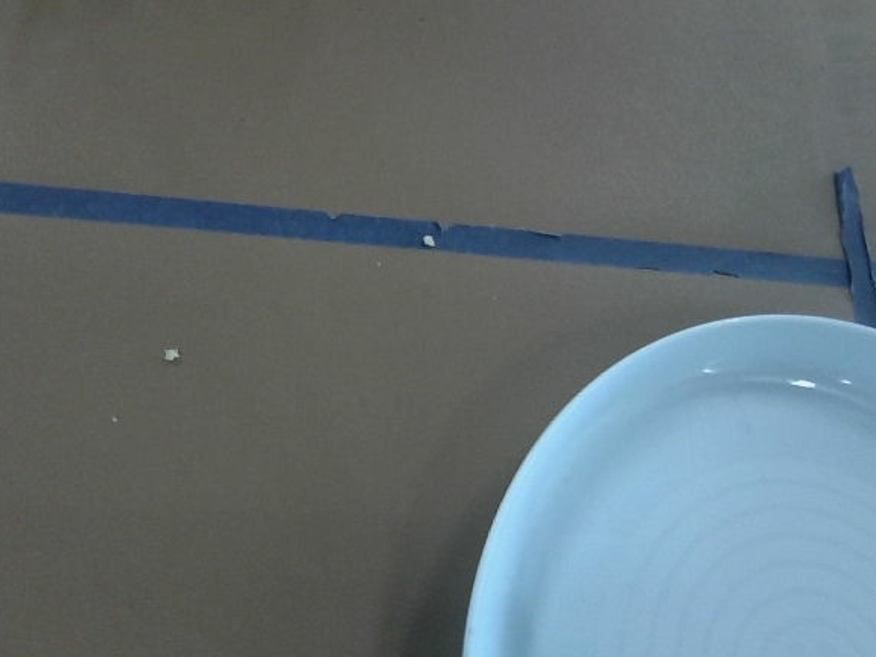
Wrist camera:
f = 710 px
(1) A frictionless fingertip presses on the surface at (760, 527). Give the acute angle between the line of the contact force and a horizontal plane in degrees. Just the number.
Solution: 89
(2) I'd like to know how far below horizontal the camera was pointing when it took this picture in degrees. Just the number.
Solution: 68
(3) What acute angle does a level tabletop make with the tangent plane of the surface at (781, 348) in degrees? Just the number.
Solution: 49
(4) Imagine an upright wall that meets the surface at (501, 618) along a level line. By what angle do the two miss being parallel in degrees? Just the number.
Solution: 62
